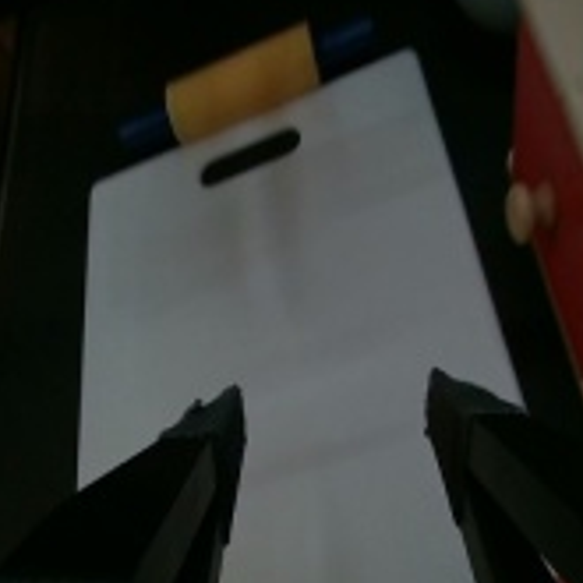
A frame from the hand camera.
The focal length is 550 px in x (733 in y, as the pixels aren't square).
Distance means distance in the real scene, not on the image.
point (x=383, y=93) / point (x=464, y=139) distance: 6.8 centimetres
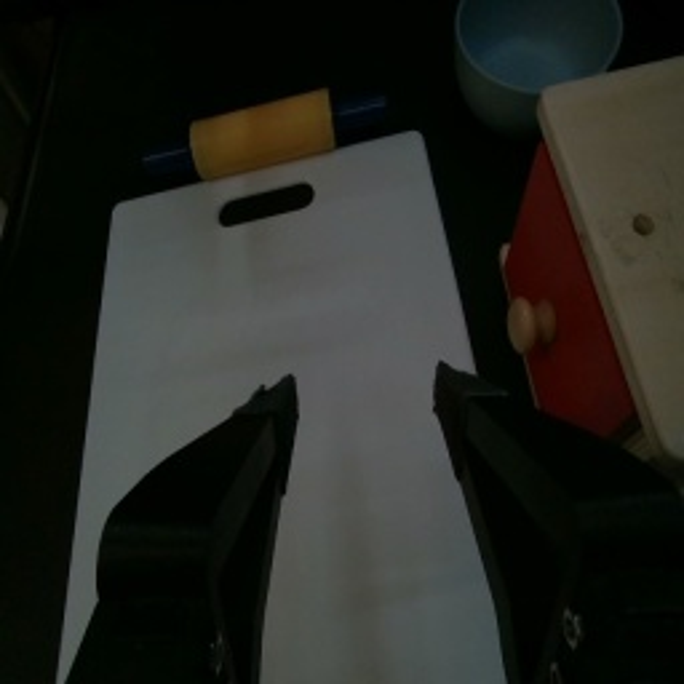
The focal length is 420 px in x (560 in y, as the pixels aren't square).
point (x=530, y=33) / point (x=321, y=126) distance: 18.7 centimetres
